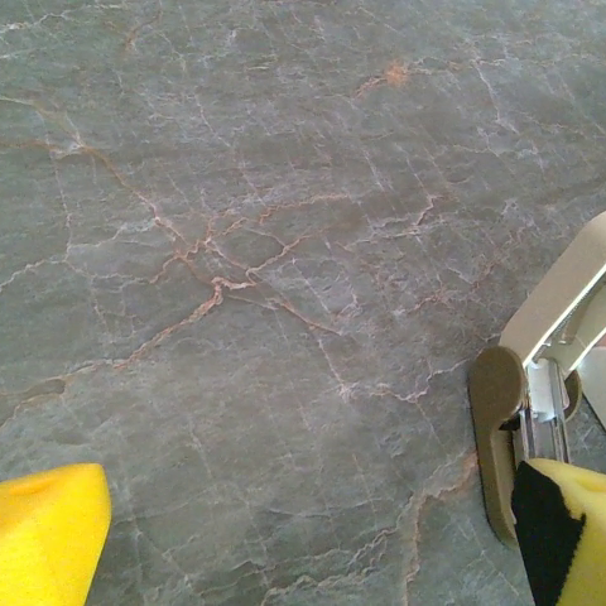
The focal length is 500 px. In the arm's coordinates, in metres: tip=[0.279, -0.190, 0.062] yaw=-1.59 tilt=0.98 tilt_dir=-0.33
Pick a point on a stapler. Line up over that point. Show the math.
Stapler: pixel (524, 379)
Going straight down, the gripper lands at: (234, 508)
Offset right in the picture ≈ 0.086 m
Offset up in the picture ≈ 0.039 m
Picture right, in the arm's axes = (cos(yaw), sin(yaw)) = (cos(-1.59), sin(-1.59)) = (-0.019, -1.000)
Picture up, in the arm's axes = (-sin(yaw), cos(yaw)) = (1.000, -0.019)
Move = offset right * picture right + offset up * picture up = 0.086 * (-0.019, -1.000) + 0.039 * (1.000, -0.019) = (0.037, -0.087) m
New position = tip + move = (0.279, -0.190) + (0.037, -0.087) = (0.316, -0.277) m
Length of the move = sqrt(0.037^2 + (-0.087)^2) = 0.095 m
Lined up before moving (within 0.02 m)? 0.095 >= 0.02, so no
